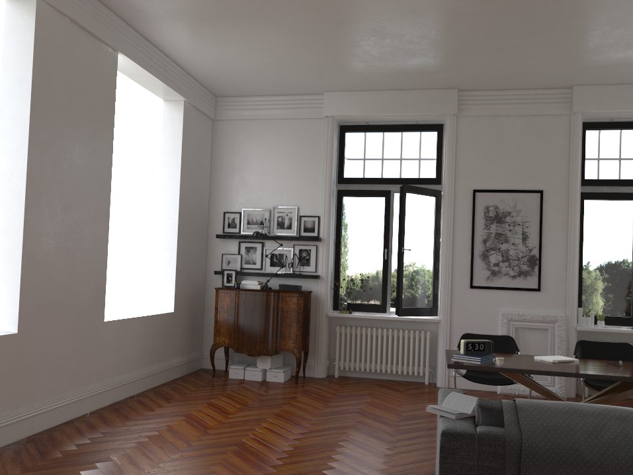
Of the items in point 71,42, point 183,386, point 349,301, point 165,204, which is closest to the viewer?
point 71,42

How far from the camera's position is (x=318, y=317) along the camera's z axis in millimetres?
8173

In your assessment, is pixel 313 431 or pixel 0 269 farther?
pixel 313 431

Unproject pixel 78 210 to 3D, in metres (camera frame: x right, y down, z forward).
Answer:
(-2.24, -0.26, 5.49)

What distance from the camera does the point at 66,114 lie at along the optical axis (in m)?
5.29

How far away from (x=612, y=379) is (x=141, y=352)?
4.85 metres

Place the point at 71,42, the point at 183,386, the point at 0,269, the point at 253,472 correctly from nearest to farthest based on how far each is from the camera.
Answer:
the point at 253,472 < the point at 0,269 < the point at 71,42 < the point at 183,386

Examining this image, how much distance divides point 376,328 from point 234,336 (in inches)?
78.9

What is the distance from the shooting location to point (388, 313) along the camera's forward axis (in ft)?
27.2

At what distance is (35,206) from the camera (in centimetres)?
490

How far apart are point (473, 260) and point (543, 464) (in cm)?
497

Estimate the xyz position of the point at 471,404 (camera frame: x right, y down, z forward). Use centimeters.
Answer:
(93, 100, 351)

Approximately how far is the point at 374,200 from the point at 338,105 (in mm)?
1431

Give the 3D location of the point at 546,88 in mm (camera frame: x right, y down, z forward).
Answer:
(3007, -1944, 7770)

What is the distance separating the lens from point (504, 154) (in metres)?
7.85

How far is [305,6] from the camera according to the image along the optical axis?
5.64 meters

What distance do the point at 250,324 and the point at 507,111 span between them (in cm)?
442

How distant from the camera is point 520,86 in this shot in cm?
772

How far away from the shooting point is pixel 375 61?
7039 millimetres

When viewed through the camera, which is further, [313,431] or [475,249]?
[475,249]

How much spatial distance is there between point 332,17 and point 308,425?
157 inches

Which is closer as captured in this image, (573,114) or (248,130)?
(573,114)

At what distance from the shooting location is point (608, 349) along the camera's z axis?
6107 millimetres
